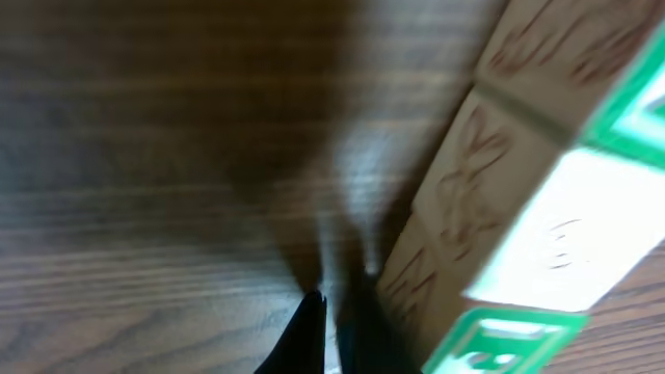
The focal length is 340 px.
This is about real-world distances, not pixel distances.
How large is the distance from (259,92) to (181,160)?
0.022 meters

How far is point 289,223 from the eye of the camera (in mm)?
82

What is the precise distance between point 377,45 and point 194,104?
36 millimetres

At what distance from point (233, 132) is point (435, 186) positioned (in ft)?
0.146

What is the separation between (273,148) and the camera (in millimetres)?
71

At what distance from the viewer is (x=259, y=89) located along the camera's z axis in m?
0.064

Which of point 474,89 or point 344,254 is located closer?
point 474,89

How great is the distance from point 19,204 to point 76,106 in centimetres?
2.8

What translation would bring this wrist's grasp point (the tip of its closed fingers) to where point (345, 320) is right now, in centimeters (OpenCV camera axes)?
(0.5, 0.8, 1.1)

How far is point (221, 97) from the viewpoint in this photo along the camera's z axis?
0.064m

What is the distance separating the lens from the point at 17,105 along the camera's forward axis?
0.197 ft

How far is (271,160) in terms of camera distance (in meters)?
0.073

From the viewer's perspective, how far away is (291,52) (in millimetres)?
61

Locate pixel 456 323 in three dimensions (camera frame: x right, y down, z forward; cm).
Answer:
(2.3, 2.5, 6.3)

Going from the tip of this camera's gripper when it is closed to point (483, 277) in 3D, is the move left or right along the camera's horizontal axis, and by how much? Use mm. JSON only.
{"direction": "right", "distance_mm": 27}

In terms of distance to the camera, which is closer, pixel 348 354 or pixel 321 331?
pixel 321 331

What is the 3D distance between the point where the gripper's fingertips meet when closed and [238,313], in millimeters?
27

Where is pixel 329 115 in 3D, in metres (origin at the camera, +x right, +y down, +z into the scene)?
(-0.001, -0.015, 0.069)

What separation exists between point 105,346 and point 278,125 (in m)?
0.087

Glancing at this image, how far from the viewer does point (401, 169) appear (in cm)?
7.8

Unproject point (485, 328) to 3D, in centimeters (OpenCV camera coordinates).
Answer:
(2.9, 2.7, 6.4)

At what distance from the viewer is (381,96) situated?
0.068m

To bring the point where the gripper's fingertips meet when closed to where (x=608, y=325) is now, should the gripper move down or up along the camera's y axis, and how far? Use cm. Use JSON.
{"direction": "down", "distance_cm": 1.9}

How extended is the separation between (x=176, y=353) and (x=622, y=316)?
16.0 cm
